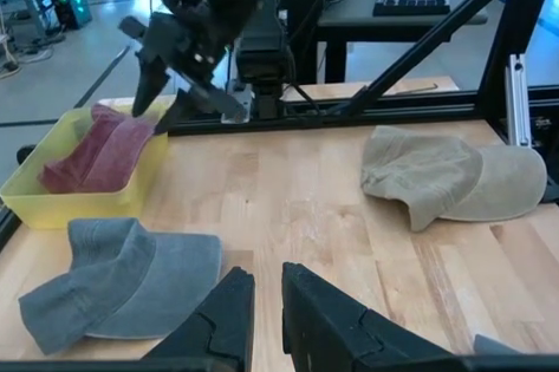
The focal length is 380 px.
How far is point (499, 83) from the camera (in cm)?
59.0
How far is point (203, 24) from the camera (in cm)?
38.7
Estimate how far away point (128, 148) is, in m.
0.57
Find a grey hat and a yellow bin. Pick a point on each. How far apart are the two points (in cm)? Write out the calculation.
Grey hat: pixel (138, 280), depth ≈ 39.6 cm
Yellow bin: pixel (44, 209), depth ≈ 51.4 cm
Gap in the image plane ≈ 17.2 cm
Depth gap = 51.4 − 39.6 = 11.8 cm
Distance = √(gap in the image plane² + depth gap²) = √(17.2² + 11.8²) = 20.9 cm
